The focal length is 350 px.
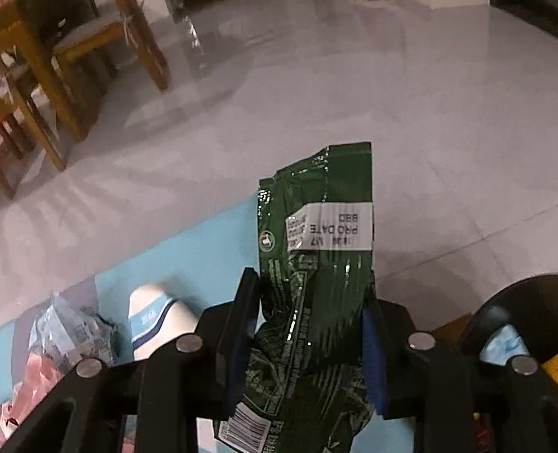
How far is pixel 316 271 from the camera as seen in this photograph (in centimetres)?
10.8

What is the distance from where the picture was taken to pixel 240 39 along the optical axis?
1.805m

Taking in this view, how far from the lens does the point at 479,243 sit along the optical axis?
65.3 centimetres

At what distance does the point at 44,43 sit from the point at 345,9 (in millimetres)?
1739

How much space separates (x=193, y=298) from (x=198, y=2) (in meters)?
3.579

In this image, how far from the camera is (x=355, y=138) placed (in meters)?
0.971

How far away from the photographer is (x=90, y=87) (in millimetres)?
1612

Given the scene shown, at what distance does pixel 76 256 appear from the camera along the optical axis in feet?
3.083

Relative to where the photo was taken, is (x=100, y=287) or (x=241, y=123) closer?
(x=100, y=287)

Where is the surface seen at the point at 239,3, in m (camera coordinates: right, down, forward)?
(-0.374, -1.853, 2.482)

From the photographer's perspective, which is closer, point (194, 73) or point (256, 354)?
point (256, 354)

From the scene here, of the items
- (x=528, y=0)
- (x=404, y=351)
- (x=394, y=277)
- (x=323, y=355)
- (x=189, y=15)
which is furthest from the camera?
(x=189, y=15)

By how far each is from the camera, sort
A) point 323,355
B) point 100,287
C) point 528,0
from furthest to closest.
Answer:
point 528,0 → point 100,287 → point 323,355

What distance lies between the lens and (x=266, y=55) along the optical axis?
5.064 ft

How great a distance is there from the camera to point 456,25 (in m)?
1.408

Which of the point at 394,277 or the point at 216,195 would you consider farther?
the point at 216,195

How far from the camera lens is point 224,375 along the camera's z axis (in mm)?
77

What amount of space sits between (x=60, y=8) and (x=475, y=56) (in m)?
2.140

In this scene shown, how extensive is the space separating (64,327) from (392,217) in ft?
2.222

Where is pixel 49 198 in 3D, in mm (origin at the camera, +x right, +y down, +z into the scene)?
(-947, -89, 1205)

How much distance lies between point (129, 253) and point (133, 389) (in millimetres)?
896

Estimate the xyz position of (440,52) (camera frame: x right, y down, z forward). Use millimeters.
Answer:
(678, -728, 1224)

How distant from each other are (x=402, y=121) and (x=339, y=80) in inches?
14.63
